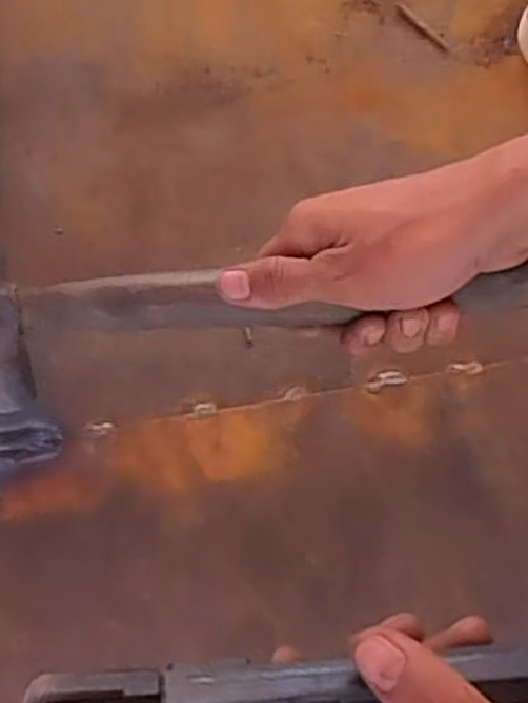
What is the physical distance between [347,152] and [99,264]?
6.62 inches

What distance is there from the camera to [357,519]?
0.426 meters

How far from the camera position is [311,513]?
42.6cm

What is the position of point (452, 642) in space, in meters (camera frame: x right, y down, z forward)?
(0.061, 0.093, 0.286)

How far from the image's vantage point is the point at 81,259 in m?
0.456

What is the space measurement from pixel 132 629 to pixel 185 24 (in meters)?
0.358

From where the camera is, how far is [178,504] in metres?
0.425

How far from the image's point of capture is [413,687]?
248 millimetres

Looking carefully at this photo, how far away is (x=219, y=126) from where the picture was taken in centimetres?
48.2

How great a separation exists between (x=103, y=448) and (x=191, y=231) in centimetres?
13.4

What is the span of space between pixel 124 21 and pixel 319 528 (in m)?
0.332

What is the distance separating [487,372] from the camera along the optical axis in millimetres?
451

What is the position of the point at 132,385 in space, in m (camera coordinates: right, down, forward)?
(-0.073, 0.016, 0.438)

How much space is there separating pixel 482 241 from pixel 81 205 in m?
0.248

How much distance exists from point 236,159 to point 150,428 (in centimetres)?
17.1

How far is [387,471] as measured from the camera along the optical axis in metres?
0.434

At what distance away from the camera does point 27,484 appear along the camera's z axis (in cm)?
42.2

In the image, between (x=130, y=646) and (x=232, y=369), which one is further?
(x=232, y=369)

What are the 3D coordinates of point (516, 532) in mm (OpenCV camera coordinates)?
(127, 88, 435)
